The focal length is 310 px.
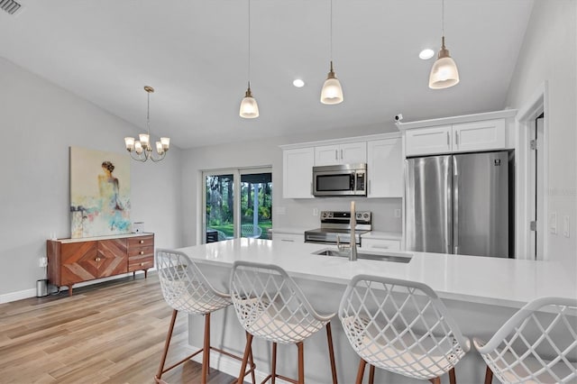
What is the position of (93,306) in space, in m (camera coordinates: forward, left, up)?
(3.77, 2.41, -1.41)

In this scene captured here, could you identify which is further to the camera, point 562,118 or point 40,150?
point 40,150

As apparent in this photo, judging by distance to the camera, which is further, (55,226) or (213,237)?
(213,237)

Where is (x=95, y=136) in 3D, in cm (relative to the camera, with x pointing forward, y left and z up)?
(483, 306, 88)

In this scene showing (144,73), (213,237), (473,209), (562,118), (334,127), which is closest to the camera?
(562,118)

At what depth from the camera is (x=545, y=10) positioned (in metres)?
2.02

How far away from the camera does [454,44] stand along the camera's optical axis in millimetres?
2756

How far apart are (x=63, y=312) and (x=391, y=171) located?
4279mm

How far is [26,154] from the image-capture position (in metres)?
4.09

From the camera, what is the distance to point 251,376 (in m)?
2.15

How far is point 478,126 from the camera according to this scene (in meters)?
3.05

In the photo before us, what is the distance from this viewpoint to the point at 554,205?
1.90 metres

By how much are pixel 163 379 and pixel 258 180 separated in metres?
3.67

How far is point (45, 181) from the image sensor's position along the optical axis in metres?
4.27

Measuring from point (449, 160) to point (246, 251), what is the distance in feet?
7.37

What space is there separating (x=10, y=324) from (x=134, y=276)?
1.95m

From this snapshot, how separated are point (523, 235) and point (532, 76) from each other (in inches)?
51.3

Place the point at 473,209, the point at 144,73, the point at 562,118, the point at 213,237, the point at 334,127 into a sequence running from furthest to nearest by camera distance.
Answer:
the point at 213,237 → the point at 334,127 → the point at 144,73 → the point at 473,209 → the point at 562,118

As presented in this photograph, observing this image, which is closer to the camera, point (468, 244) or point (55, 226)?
point (468, 244)

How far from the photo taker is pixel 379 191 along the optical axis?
3986 millimetres

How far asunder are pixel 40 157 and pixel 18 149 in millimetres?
245

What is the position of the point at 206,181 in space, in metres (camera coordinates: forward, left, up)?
(6.17, 1.67, 0.21)

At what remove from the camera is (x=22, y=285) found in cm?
405
